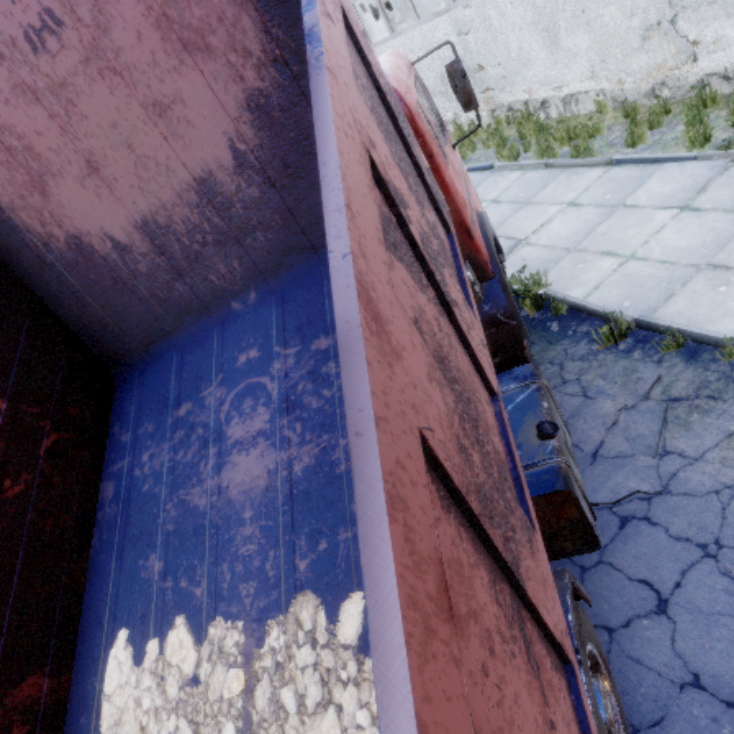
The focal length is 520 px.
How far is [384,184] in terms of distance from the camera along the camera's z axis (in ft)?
6.71

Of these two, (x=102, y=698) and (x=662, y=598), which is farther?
(x=662, y=598)

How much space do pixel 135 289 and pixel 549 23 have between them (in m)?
10.5

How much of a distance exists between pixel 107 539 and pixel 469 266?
4.03 meters

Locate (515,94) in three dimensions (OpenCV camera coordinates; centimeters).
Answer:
(330, -608, 1276)

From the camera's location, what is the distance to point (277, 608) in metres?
2.56

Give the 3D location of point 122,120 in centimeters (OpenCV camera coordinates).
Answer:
(-150, -149, 327)

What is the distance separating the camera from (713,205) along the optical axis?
23.9ft

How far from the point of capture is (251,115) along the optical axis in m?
3.20

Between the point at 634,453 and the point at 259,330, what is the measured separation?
380 cm

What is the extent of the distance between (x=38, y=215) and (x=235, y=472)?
2.32m

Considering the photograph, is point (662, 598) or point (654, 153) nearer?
point (662, 598)

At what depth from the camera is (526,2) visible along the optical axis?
10968mm

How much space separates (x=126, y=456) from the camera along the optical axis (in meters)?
3.81

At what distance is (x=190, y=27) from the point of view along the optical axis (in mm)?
2984

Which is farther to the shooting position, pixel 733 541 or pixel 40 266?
pixel 733 541

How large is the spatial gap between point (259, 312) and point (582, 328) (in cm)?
464

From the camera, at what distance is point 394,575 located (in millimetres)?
904

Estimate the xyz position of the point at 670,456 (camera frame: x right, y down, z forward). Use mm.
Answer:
(2778, 846, 4941)

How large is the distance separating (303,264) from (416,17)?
12.7 meters

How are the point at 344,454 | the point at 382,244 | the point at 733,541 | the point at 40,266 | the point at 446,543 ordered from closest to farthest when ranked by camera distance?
the point at 446,543
the point at 382,244
the point at 344,454
the point at 40,266
the point at 733,541

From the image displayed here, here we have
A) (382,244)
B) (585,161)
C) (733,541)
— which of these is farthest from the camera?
(585,161)

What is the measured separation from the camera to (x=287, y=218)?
3515mm
